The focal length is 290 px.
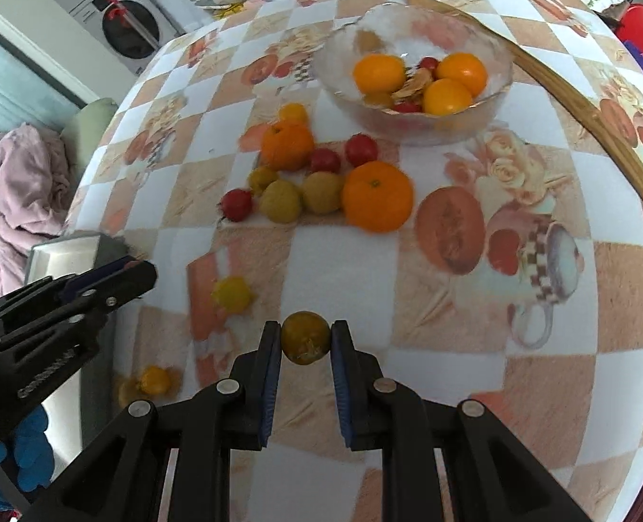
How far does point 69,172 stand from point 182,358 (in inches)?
29.66

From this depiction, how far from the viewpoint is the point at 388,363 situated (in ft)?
0.459

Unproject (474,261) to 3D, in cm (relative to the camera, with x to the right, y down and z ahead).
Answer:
(8.2, 0.0, 14.1)

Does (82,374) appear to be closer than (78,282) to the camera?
No

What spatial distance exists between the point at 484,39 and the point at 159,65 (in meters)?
0.467

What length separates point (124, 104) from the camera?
0.338 metres

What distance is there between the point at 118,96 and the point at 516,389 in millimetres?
1505

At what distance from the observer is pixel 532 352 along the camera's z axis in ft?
0.384

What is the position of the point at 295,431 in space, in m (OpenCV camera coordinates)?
(-0.013, 0.094, 0.142)

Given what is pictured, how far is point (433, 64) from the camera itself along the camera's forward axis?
161 millimetres

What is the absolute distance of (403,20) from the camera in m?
0.161

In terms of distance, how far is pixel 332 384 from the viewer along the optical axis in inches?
5.71

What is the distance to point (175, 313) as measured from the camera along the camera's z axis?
0.190 m

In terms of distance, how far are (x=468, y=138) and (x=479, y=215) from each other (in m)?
0.049

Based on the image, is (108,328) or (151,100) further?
(151,100)

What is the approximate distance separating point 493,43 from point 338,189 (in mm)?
149

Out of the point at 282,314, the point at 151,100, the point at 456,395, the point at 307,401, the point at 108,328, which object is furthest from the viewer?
the point at 151,100

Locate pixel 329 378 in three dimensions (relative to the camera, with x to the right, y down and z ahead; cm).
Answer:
(0.5, 6.2, 14.6)

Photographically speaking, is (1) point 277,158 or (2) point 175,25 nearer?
(1) point 277,158

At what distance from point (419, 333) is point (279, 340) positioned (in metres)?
0.074

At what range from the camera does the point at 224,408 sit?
0.219 ft

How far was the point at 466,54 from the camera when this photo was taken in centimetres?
14.0

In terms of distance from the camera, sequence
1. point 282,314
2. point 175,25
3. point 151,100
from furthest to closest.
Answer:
point 175,25 > point 151,100 > point 282,314
